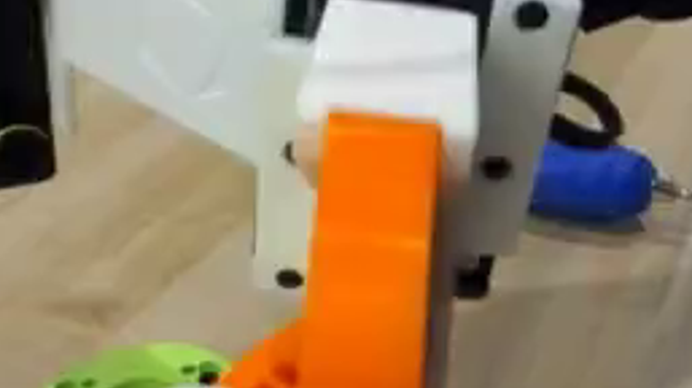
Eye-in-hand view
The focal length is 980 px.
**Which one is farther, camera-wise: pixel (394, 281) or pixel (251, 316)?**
pixel (251, 316)

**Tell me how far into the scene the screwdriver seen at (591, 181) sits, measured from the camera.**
0.503 m

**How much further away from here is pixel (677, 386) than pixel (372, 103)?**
0.241 m

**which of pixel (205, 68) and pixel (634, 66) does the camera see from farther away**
pixel (634, 66)

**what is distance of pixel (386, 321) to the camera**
0.143 m

